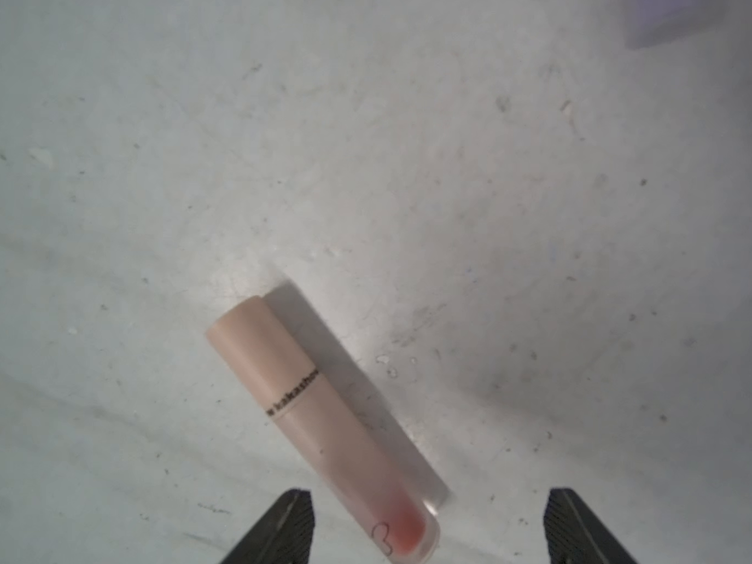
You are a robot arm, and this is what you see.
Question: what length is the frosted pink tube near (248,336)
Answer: Approx. 0.095 m.

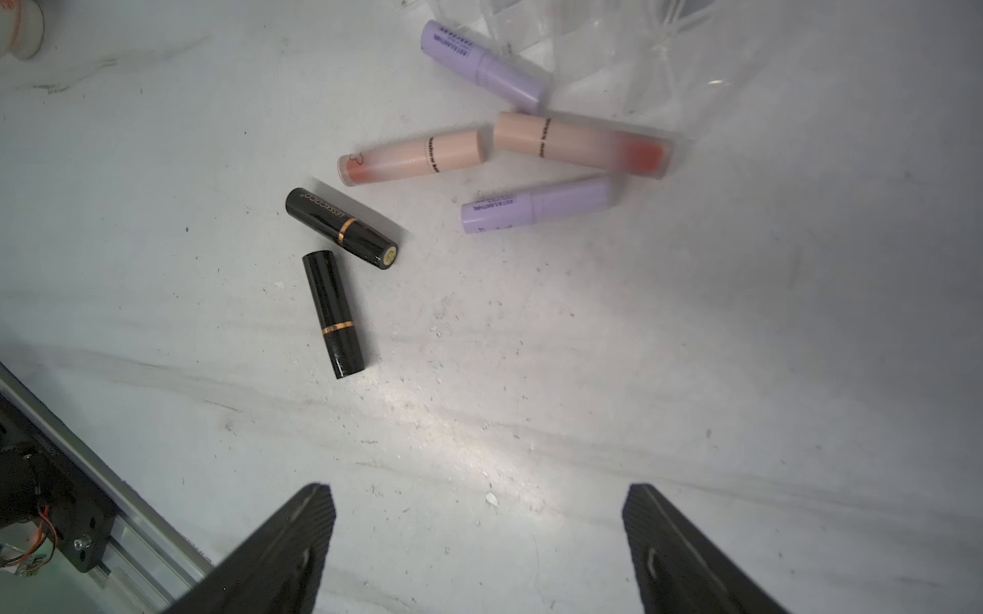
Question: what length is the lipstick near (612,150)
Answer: Approx. 0.091 m.

